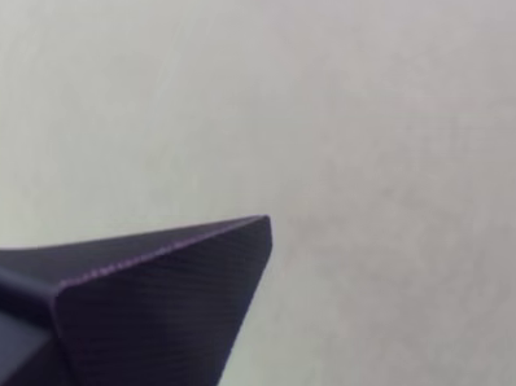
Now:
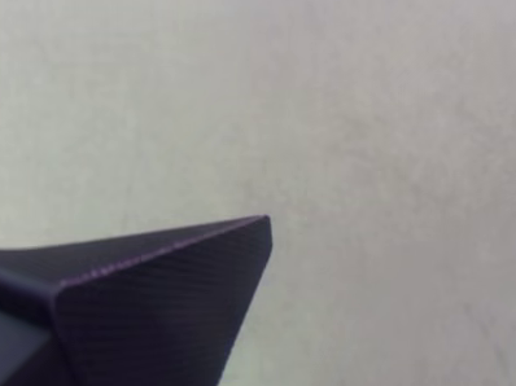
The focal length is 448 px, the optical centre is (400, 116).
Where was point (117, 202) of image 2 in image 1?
hidden
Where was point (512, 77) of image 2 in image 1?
[460, 153]
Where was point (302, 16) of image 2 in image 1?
[249, 128]
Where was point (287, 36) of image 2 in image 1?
[237, 151]
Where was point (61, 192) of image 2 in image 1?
hidden
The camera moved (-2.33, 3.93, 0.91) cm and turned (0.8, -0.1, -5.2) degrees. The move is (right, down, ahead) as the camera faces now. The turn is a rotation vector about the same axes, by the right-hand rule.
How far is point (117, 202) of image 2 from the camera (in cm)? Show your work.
Same point in image 1: hidden, so can't triangulate
Estimated depth ≈ 13.0 cm
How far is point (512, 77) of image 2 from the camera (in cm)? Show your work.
Same point in image 1: (460, 153)
Lens distortion: small
With the camera's turn undone = (460, 153) rotated by (-0.8, 0.1, 5.2) degrees = (457, 165)
Shift in y = 165 - 77 = 88 px
Pixels from centre = 165 - 116 = 49 px
Depth = (focal length · move down - pixels from centre · move ahead) / shift = (448 · 3.93 - 49 · 0.91) / 88 = (1760.64 - 44.59) / 88 = 1716.05 / 88 = 19.5 cm
